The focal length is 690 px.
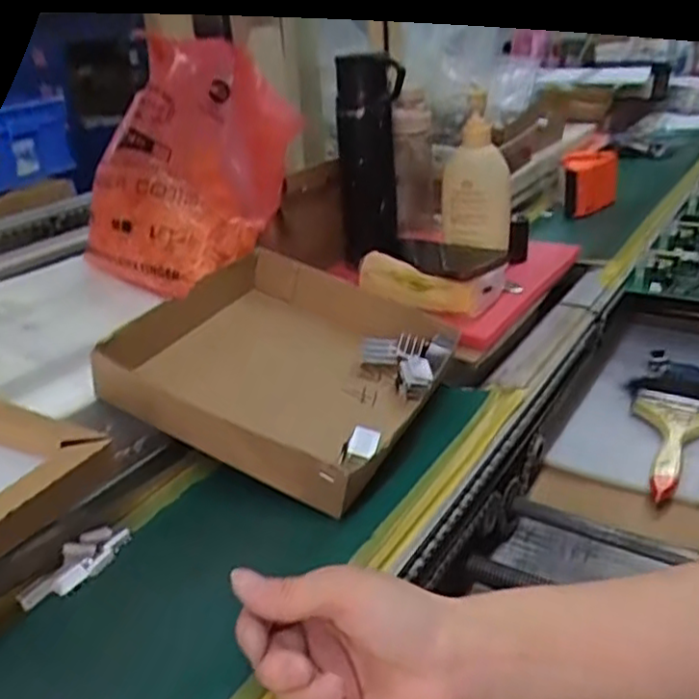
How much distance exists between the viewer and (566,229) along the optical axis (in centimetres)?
101.7

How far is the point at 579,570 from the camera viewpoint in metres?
0.572

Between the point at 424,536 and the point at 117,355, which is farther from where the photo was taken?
the point at 117,355

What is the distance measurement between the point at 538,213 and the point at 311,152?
400mm

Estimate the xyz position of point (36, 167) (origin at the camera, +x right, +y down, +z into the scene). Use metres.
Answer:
(-0.869, -0.506, 1.908)

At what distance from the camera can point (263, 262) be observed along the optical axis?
685 mm

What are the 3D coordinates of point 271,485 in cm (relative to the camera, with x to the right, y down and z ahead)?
(-5.4, 9.5, 48.1)

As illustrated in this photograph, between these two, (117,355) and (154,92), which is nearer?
(117,355)

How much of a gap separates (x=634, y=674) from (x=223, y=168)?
58.5 centimetres

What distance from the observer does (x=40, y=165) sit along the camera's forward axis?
6.284 feet

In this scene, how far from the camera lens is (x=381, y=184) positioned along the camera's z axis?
0.782m

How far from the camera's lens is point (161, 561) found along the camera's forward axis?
0.450 metres

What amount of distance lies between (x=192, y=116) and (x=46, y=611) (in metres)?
0.493

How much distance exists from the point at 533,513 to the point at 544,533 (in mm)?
33

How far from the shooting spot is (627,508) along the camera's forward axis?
0.617 metres

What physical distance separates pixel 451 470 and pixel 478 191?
351 millimetres

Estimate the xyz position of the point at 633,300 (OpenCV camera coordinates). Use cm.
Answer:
(35.6, -6.1, 86.4)

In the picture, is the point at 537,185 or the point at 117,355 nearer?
the point at 117,355

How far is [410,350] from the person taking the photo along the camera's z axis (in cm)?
61.2

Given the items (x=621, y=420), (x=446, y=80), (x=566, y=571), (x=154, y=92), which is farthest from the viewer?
(x=446, y=80)

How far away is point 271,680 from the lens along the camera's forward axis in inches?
12.50

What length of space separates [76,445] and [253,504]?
12.5 cm

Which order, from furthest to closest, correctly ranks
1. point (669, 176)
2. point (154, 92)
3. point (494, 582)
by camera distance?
point (669, 176) > point (154, 92) > point (494, 582)
